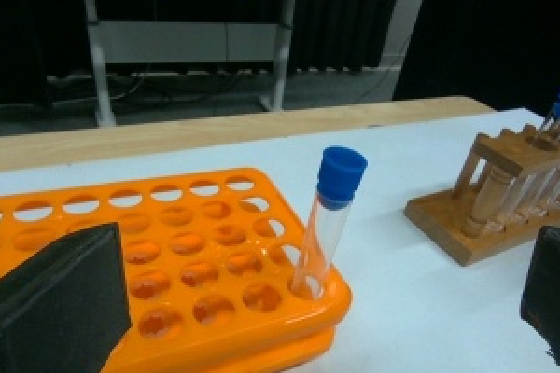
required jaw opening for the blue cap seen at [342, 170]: 0.014 m
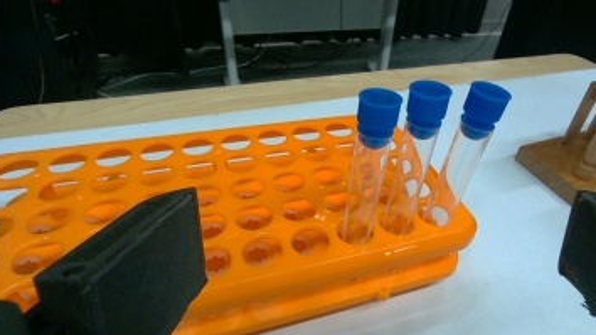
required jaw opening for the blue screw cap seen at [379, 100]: 0.015 m
